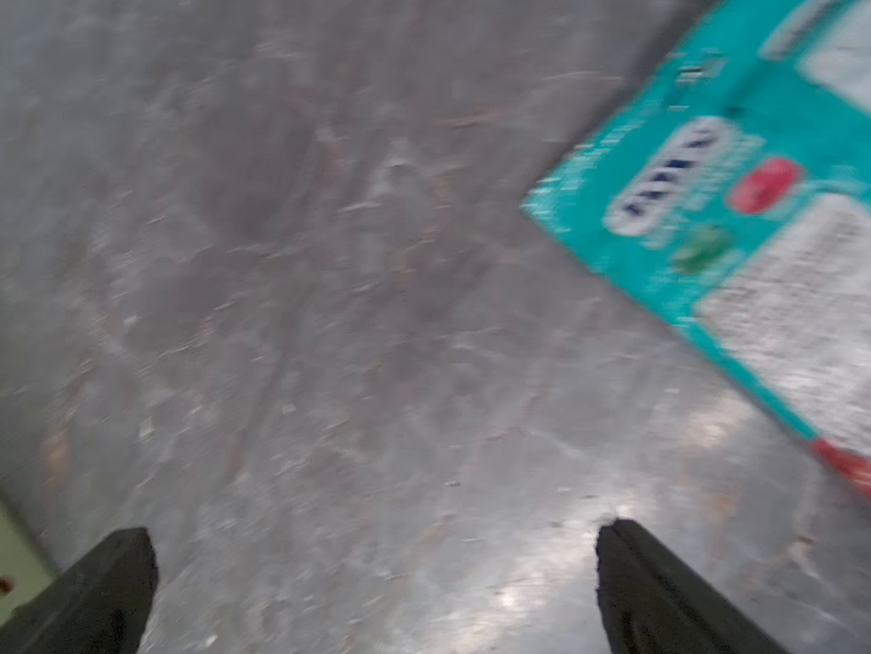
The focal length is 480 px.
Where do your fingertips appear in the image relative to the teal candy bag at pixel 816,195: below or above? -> below
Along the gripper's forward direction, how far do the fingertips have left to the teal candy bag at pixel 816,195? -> approximately 2.9 in
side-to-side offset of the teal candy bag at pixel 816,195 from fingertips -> 5.0 in to the right
